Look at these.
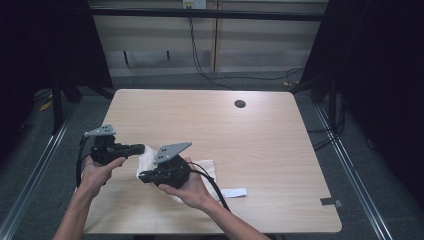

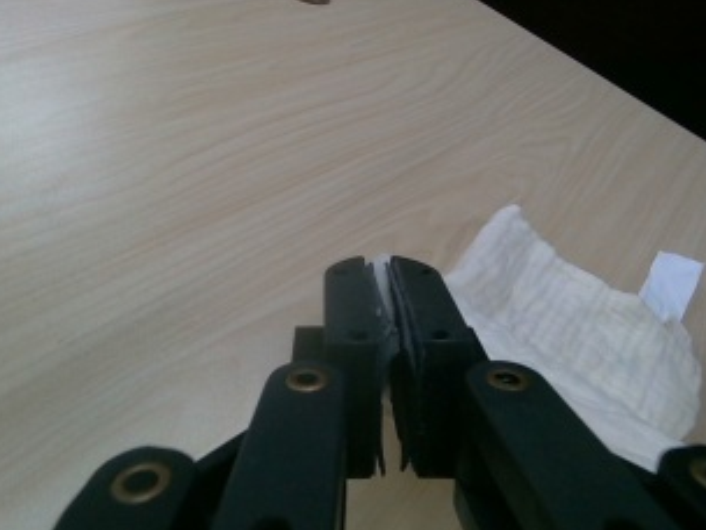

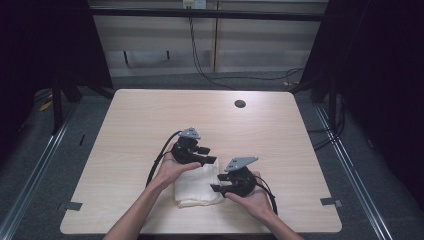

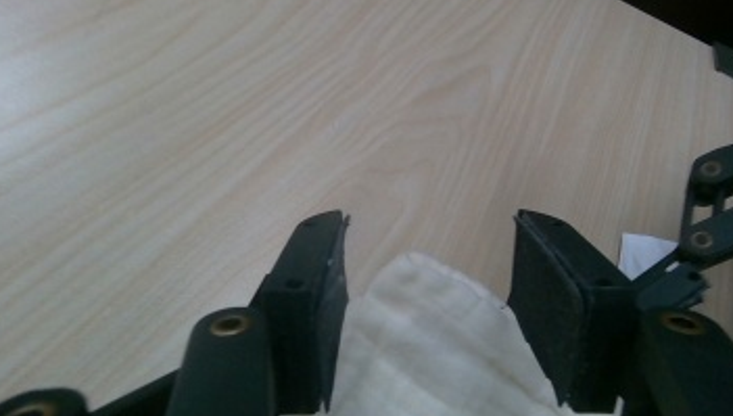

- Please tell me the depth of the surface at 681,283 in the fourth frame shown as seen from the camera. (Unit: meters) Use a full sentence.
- In camera coordinates, the surface at 681,283 in the fourth frame shown has a depth of 0.126 metres.
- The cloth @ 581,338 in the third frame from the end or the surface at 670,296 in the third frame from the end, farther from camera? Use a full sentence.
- Of the pair the cloth @ 581,338 in the third frame from the end and the surface at 670,296 in the third frame from the end, the one farther out is the surface at 670,296 in the third frame from the end.
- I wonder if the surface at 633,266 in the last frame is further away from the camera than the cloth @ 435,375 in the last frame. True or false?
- true
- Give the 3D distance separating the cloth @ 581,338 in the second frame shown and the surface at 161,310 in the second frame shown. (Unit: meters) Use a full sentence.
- From the cloth @ 581,338 in the second frame shown to the surface at 161,310 in the second frame shown it is 0.221 metres.
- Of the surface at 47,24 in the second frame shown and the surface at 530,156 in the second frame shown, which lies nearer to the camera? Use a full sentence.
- Comparing the surface at 47,24 in the second frame shown and the surface at 530,156 in the second frame shown, the smaller distance from the camera belongs to the surface at 47,24 in the second frame shown.
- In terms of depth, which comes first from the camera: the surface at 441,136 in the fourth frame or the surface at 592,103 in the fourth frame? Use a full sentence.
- Of the surface at 441,136 in the fourth frame and the surface at 592,103 in the fourth frame, the one in front from the camera's view is the surface at 441,136 in the fourth frame.
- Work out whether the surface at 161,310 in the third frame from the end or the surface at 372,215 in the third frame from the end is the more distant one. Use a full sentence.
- For the surface at 161,310 in the third frame from the end versus the surface at 372,215 in the third frame from the end, the deeper object is the surface at 372,215 in the third frame from the end.
